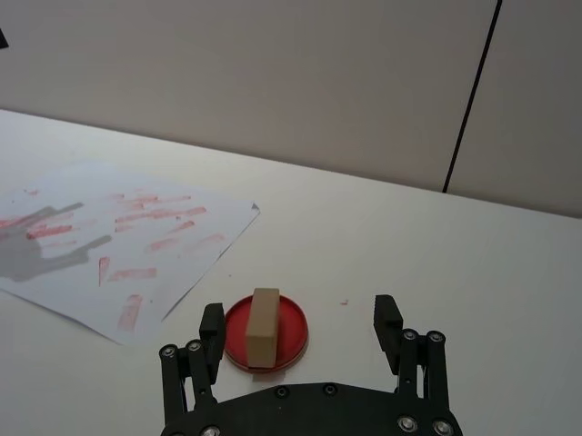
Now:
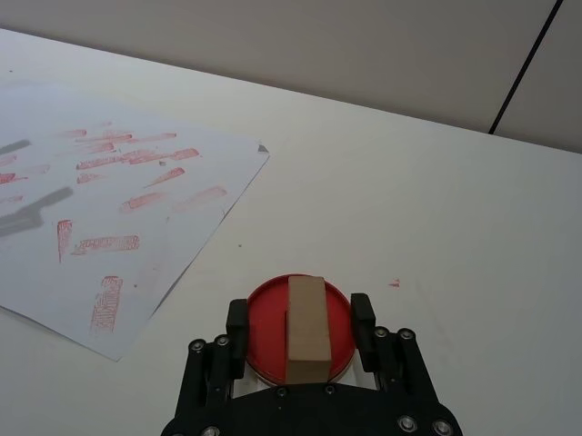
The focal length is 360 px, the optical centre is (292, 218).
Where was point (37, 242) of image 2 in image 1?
[84, 272]
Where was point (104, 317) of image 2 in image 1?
[127, 322]
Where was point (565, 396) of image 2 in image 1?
[464, 380]
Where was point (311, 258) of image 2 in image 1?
[283, 284]
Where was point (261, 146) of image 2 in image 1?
[254, 205]
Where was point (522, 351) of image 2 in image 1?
hidden
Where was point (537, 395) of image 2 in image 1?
hidden
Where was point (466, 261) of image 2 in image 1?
[404, 286]
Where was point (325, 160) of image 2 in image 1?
[302, 214]
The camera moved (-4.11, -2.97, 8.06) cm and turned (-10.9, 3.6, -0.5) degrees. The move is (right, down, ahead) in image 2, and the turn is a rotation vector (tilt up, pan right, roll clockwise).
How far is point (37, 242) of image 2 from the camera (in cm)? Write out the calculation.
Same point in image 1: (84, 272)
Lens distortion: small
Without the rotation = (84, 272) rotated by (10.9, -3.6, 0.5) degrees = (55, 202)
Parallax in y = 202 - 242 = -40 px
Pixels from centre = 202 - 218 = -16 px
Depth = (focal length · move down - pixels from centre · move ahead) / parallax = (360 · (-2.97) - (-16) · 8.06) / (-40) = (-1069.2 - (-128.96)) / (-40) = -940.24 / (-40) = 23.5 cm
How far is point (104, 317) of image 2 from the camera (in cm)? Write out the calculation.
Same point in image 1: (127, 322)
Lens distortion: small
Without the rotation = (127, 322) rotated by (10.9, -3.6, 0.5) degrees = (105, 251)
Parallax in y = 251 - 317 = -66 px
Pixels from centre = 251 - 218 = 33 px
Depth = (focal length · move down - pixels from centre · move ahead) / parallax = (360 · (-2.97) - 33 · 8.06) / (-66) = (-1069.2 - 265.98) / (-66) = -1335.18 / (-66) = 20.2 cm
